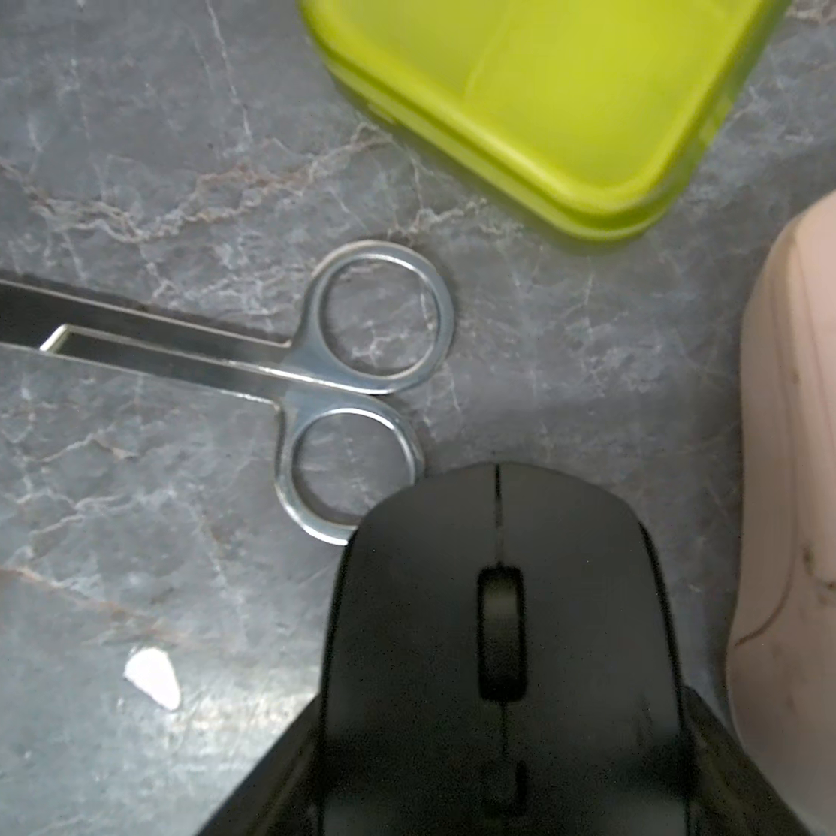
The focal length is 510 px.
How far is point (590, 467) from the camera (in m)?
0.098
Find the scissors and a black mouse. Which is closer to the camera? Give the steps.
Scissors: at (297, 377), depth ≈ 9.7 cm
Black mouse: at (541, 780), depth ≈ 7.2 cm
Depths: 7.2 < 9.7
Answer: black mouse
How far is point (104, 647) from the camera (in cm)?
9.7
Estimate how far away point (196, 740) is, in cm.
9.8
